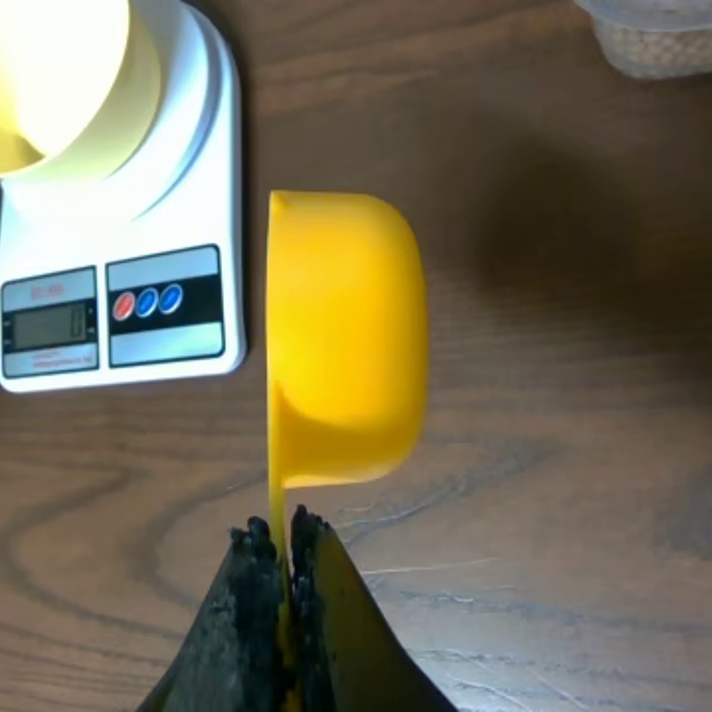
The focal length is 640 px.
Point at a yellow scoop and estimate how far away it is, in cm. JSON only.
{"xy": [345, 307], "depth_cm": 9.9}
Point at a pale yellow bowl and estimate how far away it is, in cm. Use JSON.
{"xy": [50, 76], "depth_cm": 34.2}
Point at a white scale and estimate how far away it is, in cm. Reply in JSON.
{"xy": [121, 246], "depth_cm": 33.1}
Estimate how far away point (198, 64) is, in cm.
31.6
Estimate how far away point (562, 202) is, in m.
0.27
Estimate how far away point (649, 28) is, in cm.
21.1
